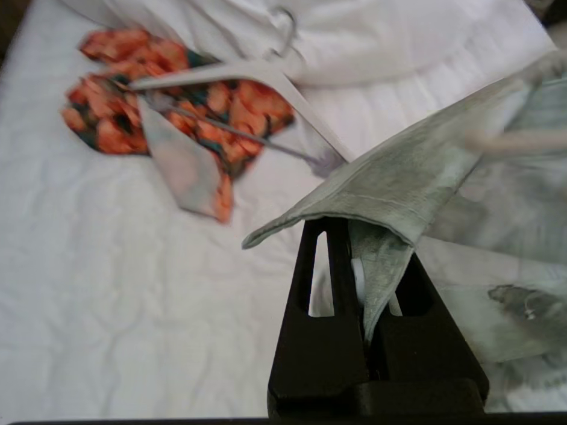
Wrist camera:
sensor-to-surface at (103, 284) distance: 578 millimetres
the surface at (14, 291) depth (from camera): 581 millimetres
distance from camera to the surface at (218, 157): 656 millimetres
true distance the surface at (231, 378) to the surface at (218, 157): 344 millimetres
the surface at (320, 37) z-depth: 686 millimetres
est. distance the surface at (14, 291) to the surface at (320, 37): 625 millimetres
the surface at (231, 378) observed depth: 495 millimetres
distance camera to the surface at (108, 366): 517 millimetres
